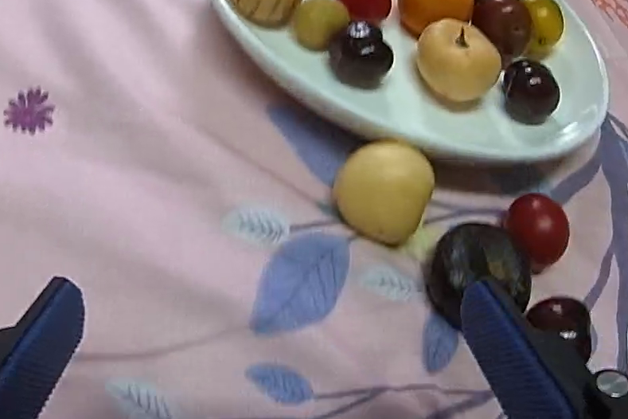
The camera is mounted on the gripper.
[request] After swapping the positions of the red tomato seen at (538, 225) and the pale yellow round fruit seen at (383, 189) in an editor, which side of the pale yellow round fruit seen at (383, 189) is the red tomato seen at (538, 225) on, right or left? Return JSON.
[reply] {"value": "left"}
[request] In a mirrored, selfie-style preview of this shot, which way from the pale yellow round fruit seen at (383, 189) is the red tomato seen at (538, 225): right or left? Return JSON.
[reply] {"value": "left"}
